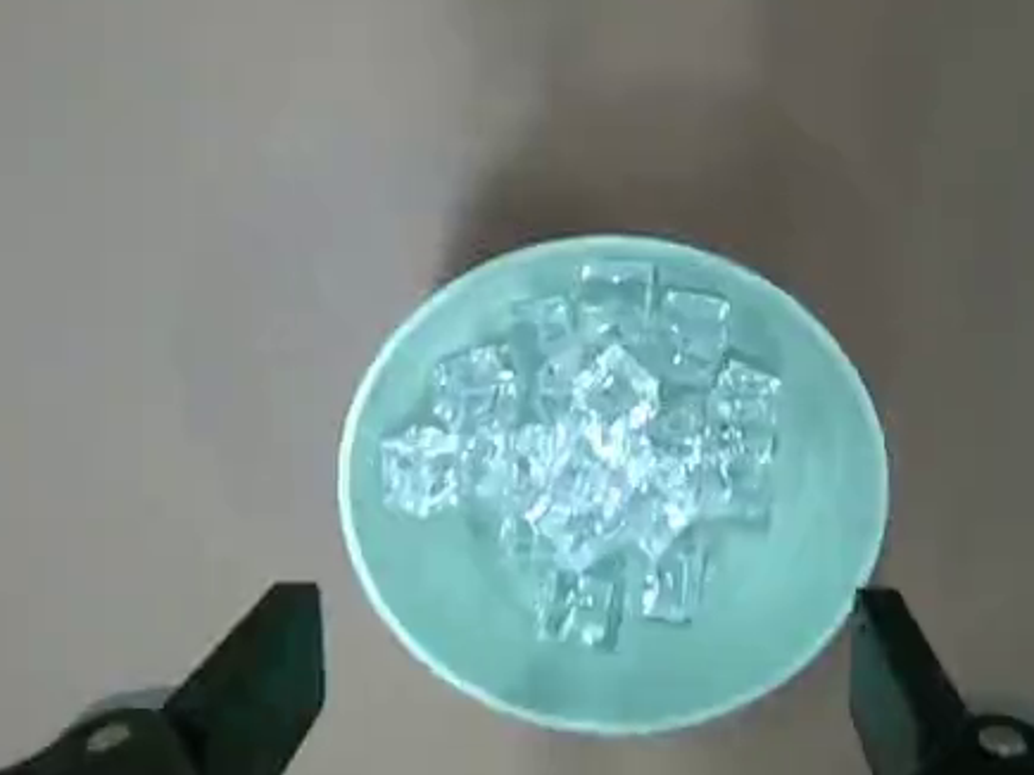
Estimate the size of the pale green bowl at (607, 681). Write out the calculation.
True span ≈ 13.6 cm
Edge pixels: (338, 484), (887, 484)
Span in the image = 887 − 338 = 549 px
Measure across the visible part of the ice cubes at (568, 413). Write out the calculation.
True span ≈ 8.7 cm
Edge pixels: (486, 342), (716, 540)
Span in the image = √((716 − 486)² + (540 − 342)²) = 303 px
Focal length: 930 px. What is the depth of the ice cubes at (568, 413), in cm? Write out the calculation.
Depth = focal length × true span / span in the image = 930 × 8.7 / 303 = 26.7 cm
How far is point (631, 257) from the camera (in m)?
0.233
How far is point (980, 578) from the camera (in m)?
0.290
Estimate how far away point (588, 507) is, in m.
0.263
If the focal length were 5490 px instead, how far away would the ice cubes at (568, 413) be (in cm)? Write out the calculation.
Depth = focal length × true span / span in the image = 5490 × 8.7 / 303 = 157.6 cm
